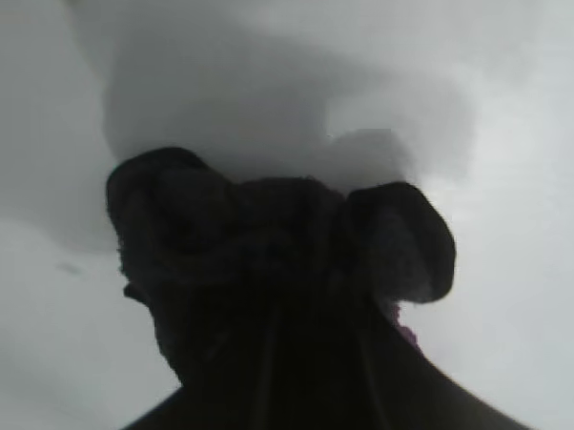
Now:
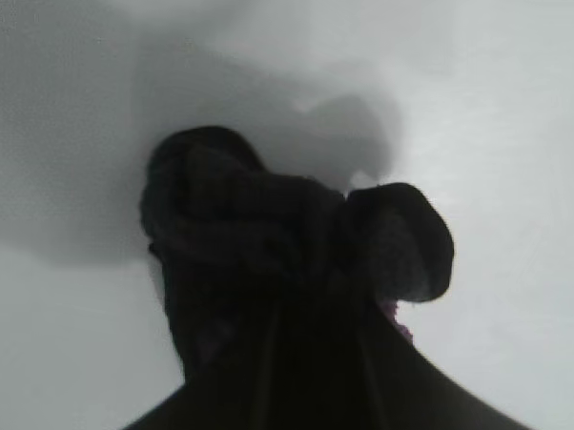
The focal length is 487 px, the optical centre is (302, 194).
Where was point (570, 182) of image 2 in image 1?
out of view
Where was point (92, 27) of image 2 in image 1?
out of view
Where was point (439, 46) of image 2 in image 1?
out of view
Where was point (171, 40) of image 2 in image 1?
out of view
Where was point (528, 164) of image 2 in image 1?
out of view
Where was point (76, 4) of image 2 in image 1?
out of view
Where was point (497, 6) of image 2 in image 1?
out of view
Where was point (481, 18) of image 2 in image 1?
out of view
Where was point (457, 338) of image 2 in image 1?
out of view
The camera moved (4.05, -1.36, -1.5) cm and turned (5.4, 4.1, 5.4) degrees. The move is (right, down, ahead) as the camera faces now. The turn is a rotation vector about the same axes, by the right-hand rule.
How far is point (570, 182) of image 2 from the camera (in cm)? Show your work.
Same point in image 1: out of view, so can't triangulate
Depth ≈ 15.9 cm
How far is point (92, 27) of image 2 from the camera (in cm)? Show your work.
Same point in image 1: out of view, so can't triangulate
Depth ≈ 12.7 cm
